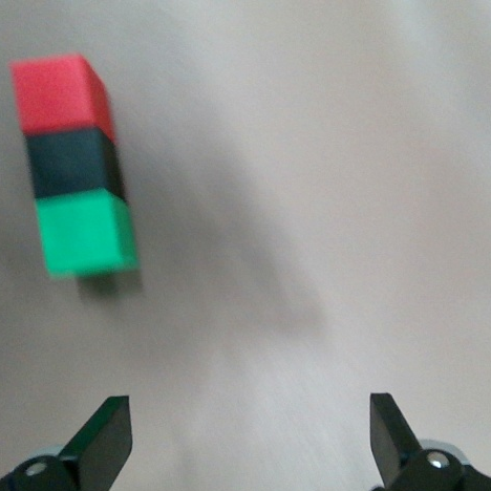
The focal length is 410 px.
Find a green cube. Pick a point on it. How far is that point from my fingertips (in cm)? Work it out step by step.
Where the fingertips would meet: pixel (250, 401), depth ≈ 16.4 cm
Green cube: pixel (84, 226), depth ≈ 18.4 cm
Forward = object depth − fingertip depth = 18.4 − 16.4 = 2.0 cm
Right of the fingertips ≈ -7.7 cm
Down from the fingertips ≈ -7.2 cm
Total distance = √(forward² + right² + down²) = √(2.0² + (-7.7)² + (-7.2)²) = 10.7 cm
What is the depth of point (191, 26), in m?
0.234
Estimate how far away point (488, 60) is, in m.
0.254
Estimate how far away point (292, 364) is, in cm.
23.2
